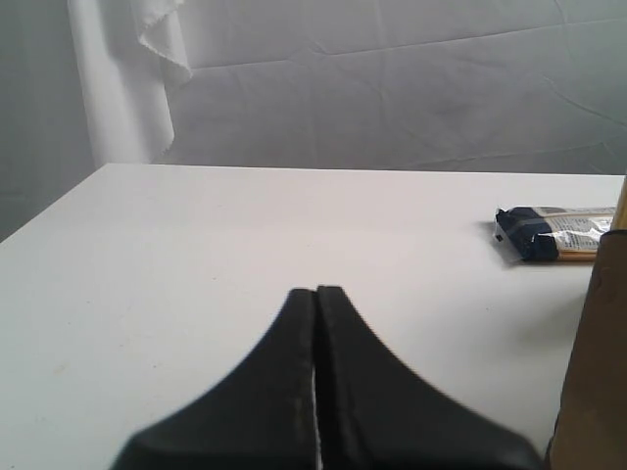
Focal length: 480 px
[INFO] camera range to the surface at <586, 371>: 23 centimetres
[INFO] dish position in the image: No dish visible
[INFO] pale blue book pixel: Pale blue book not found
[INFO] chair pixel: Not in view
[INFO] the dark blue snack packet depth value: 46 centimetres
